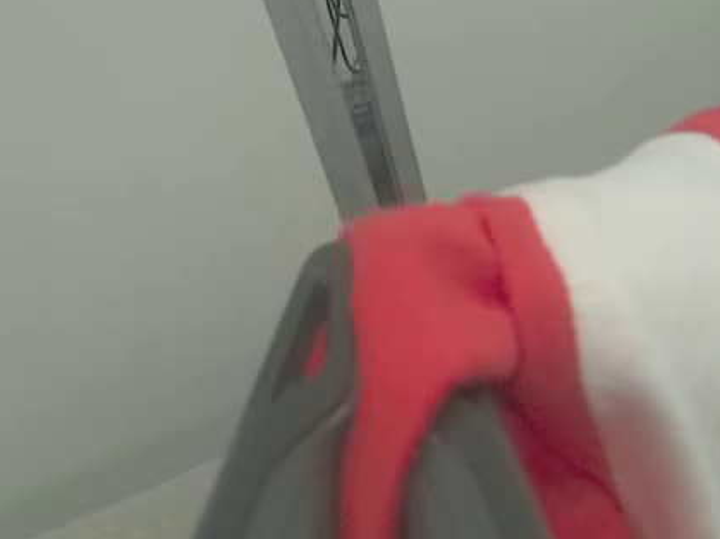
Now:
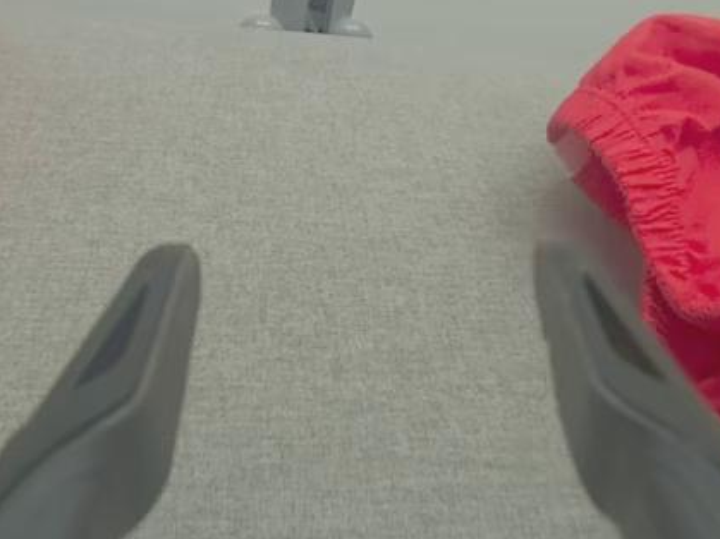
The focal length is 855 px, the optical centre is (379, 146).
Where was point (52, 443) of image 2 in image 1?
on the gripper
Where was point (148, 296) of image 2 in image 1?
moved
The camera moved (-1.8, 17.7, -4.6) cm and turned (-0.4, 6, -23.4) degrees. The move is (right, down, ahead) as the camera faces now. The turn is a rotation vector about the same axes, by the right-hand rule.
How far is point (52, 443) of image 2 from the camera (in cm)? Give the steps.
In image 1: it moves with the camera, so can't triangulate
Depth ~ 7.3 cm
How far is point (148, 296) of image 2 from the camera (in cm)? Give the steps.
In image 1: it moved, so can't triangulate
Depth ~ 9.2 cm
